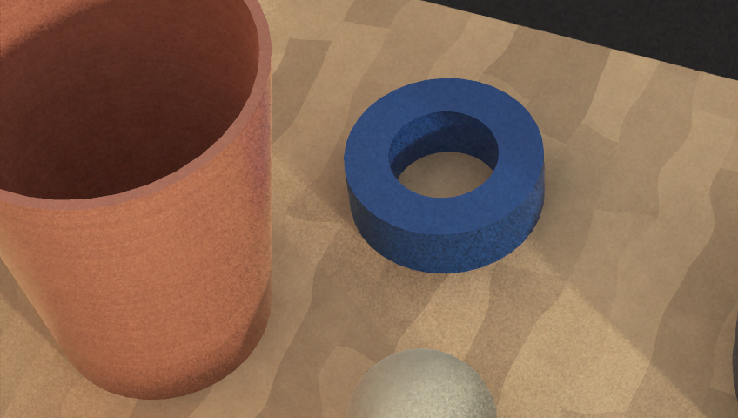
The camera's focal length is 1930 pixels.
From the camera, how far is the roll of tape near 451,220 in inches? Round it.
21

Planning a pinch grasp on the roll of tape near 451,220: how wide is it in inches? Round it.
2

